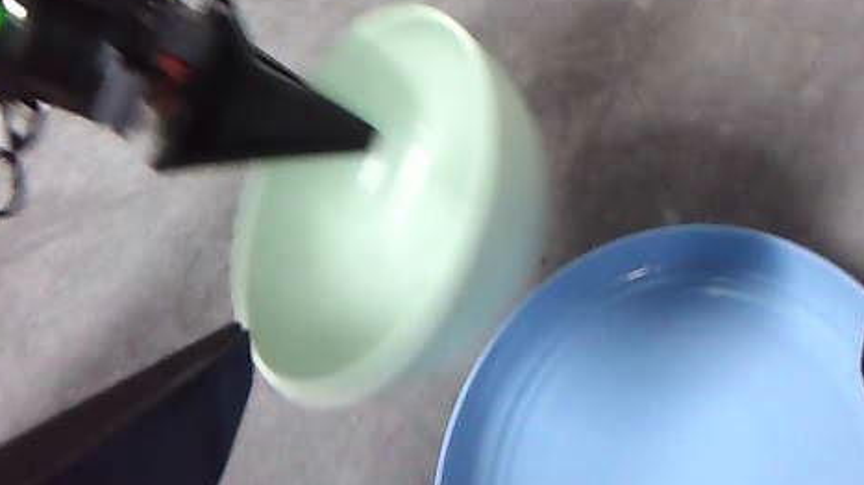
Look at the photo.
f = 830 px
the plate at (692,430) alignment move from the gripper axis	5 cm to the right; 15 cm down
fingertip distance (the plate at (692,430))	23 cm
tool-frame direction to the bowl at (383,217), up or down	down
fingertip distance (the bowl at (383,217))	26 cm
